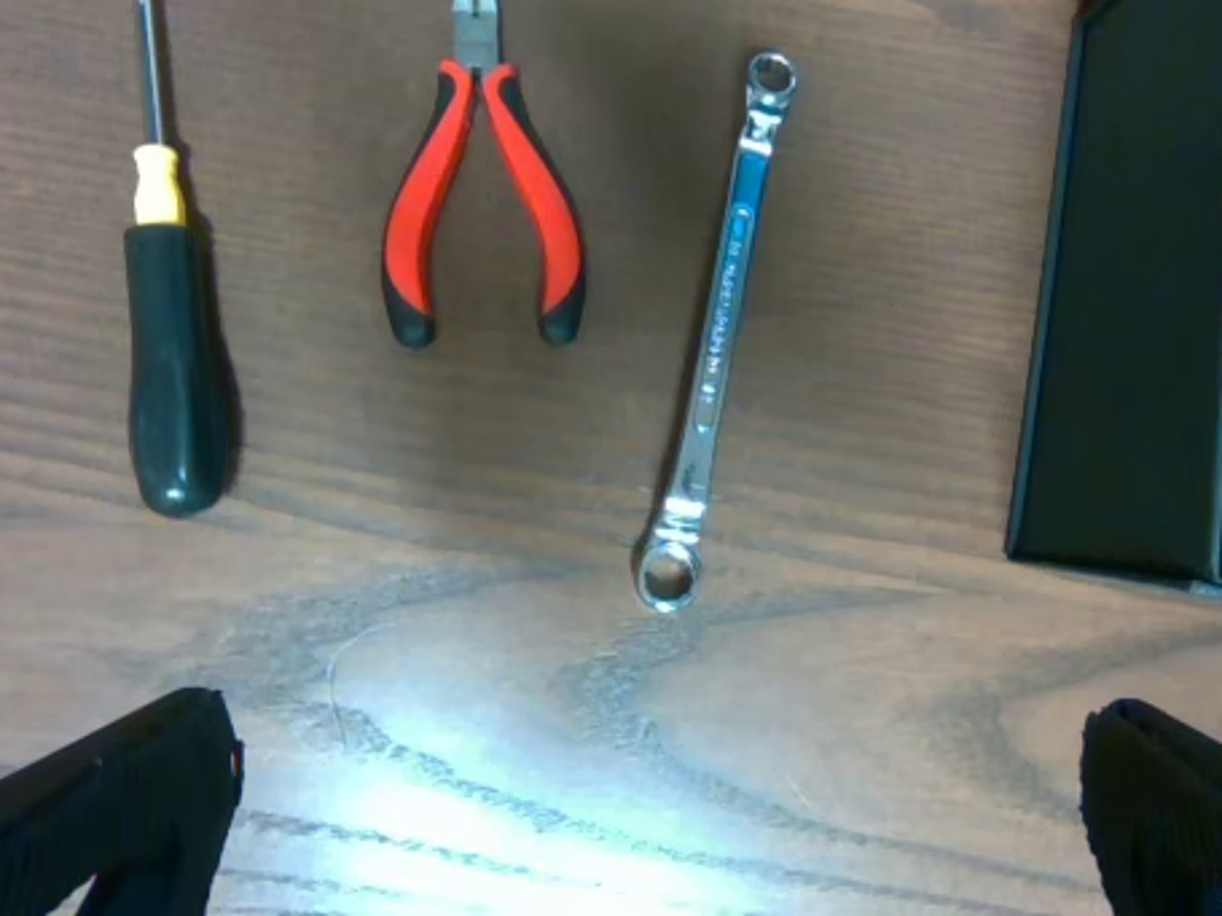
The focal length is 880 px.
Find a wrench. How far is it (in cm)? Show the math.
Position in the image: (715, 323)
Edges: (660, 612), (770, 53)
Apparent size = sqrt((770 - 660)**2 + (612 - 53)**2) = 570 px
Real size ~ 16.8 cm
Distance = focal length * real size / apparent size = 880 * 16.8 / 570 = 25.9 cm
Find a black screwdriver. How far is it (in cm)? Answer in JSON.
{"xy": [170, 299], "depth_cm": 22.3}
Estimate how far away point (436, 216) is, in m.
0.248
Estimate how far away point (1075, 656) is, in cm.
26.5
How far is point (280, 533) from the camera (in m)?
0.238
